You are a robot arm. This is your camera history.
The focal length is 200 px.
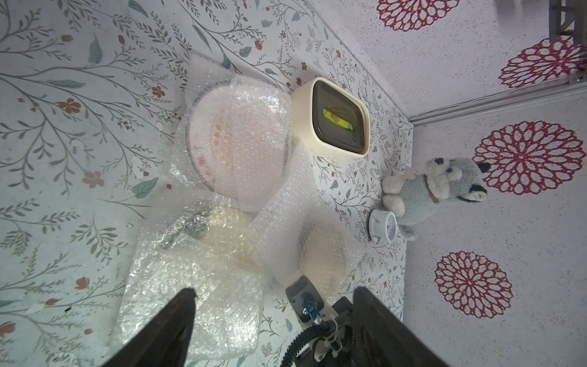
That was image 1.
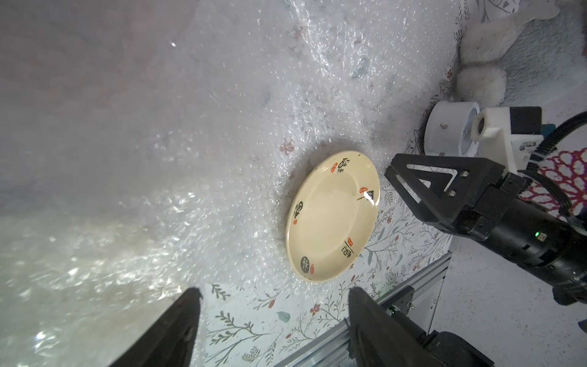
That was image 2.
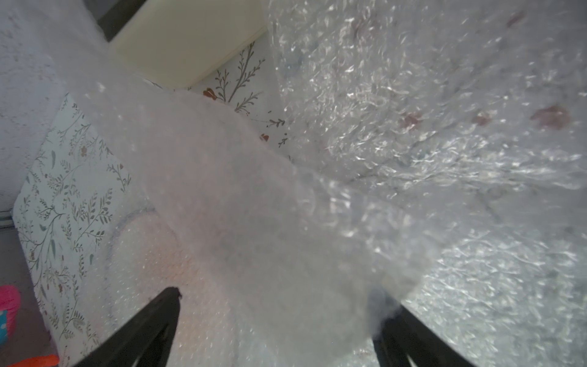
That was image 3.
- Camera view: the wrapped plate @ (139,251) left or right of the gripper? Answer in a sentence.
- To grasp the wrapped plate @ (139,251), the jaws have to slide left.
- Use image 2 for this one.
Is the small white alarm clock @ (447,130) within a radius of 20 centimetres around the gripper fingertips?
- Nope
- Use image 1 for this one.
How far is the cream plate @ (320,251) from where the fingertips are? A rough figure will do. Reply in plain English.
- Straight-line range from the fingertips to the cream plate @ (320,251): 36 centimetres.
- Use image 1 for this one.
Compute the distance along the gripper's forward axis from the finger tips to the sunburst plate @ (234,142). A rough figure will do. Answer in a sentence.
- Along where the gripper points, the separation between its tips and the sunburst plate @ (234,142) is 24 centimetres.
